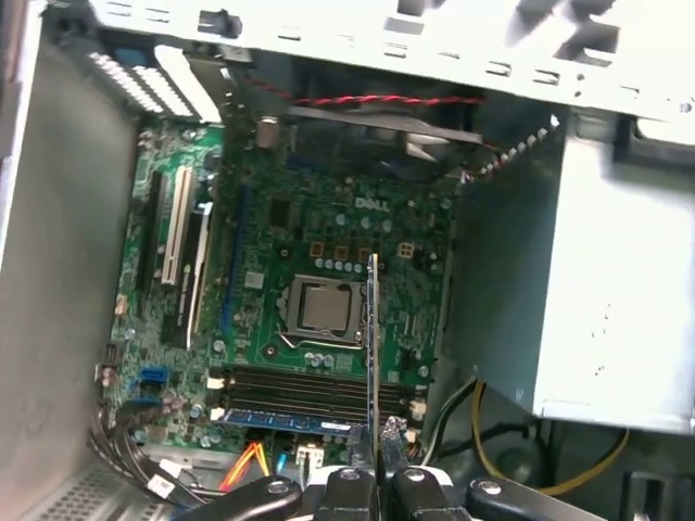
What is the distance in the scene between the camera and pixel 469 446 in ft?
1.130

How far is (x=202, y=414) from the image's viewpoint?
1.058 ft

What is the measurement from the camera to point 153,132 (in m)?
0.325

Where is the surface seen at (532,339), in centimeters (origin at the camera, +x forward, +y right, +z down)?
(20.4, 8.9, 3.5)

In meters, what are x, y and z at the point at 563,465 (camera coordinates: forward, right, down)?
(0.328, 0.167, 0.153)

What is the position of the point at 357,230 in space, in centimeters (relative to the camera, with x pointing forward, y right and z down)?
(33.3, 0.9, -2.8)

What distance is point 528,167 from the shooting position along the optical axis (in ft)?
0.767

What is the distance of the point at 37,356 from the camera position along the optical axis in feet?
0.801

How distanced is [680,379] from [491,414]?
0.168m

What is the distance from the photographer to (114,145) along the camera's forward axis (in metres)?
0.296

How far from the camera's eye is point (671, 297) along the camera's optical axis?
19.9cm

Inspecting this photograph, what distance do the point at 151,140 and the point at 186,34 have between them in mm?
173

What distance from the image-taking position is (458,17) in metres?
0.350

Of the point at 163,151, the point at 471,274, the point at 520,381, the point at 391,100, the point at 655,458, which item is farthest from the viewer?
the point at 163,151

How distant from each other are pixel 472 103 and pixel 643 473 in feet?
0.626

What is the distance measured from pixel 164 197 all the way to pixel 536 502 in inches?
11.99

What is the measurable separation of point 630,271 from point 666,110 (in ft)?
0.238

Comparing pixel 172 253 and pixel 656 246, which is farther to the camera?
pixel 172 253

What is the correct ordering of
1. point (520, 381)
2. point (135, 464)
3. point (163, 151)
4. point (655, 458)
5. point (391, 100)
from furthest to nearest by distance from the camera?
point (163, 151), point (135, 464), point (655, 458), point (520, 381), point (391, 100)

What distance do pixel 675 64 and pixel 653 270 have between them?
0.283 meters

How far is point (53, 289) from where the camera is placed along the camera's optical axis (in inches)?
9.87

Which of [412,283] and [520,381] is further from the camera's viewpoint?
[412,283]

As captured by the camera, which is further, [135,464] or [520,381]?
[135,464]
